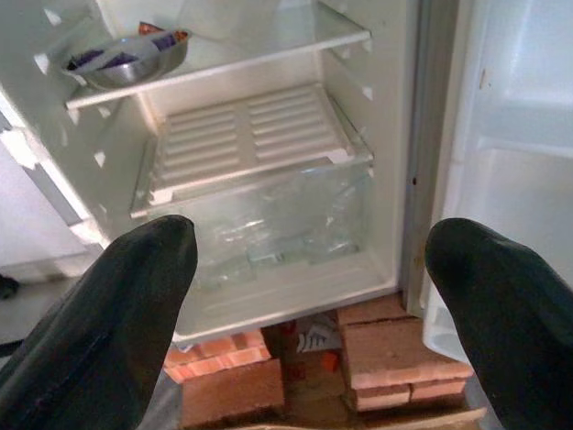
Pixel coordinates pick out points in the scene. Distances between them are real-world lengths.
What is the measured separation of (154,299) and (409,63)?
0.377 m

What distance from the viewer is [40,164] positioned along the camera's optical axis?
1.284 ft

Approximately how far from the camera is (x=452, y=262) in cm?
8.9

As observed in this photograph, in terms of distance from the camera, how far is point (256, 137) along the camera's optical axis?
605 mm

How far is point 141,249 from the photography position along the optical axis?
73mm

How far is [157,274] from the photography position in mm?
75

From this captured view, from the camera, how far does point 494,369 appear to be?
0.073 meters

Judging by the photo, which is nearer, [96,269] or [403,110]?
[96,269]

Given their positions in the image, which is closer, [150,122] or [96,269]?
[96,269]

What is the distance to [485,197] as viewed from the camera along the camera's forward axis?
1.358 feet

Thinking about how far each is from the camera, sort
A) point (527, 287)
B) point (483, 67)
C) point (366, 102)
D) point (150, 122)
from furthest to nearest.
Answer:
point (150, 122) > point (366, 102) > point (483, 67) > point (527, 287)

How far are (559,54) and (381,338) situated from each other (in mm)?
487

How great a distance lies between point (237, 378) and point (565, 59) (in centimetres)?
72.0

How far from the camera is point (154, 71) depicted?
44.0 centimetres

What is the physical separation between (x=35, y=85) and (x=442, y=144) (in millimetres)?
408

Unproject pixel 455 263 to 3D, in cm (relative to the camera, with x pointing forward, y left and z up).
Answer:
(8.8, -4.0, -1.1)

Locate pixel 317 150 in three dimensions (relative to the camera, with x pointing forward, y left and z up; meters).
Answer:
(0.547, -0.045, 0.094)

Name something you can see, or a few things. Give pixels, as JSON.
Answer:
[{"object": "clear crisper drawer", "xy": [271, 225]}]
